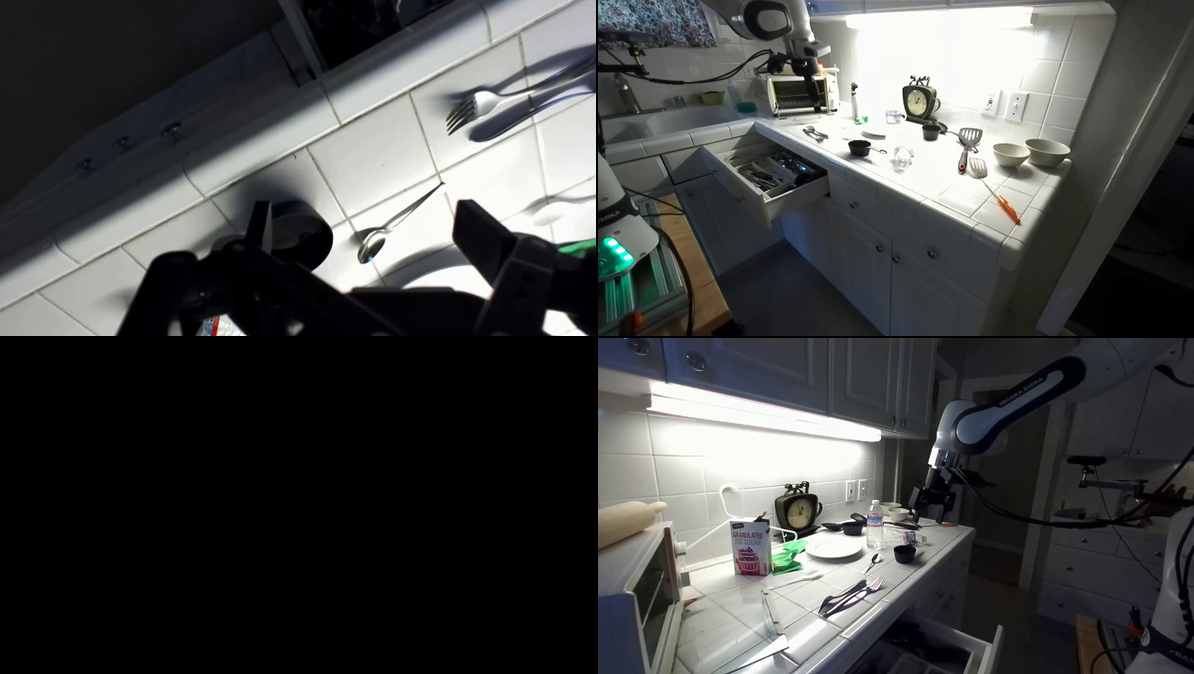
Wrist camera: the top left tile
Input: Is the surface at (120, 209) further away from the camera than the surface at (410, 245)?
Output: no
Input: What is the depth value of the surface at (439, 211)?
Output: 16.0 inches
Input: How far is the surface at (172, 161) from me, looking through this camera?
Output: 13.5 inches
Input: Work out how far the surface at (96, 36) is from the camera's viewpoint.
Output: 39.4 inches
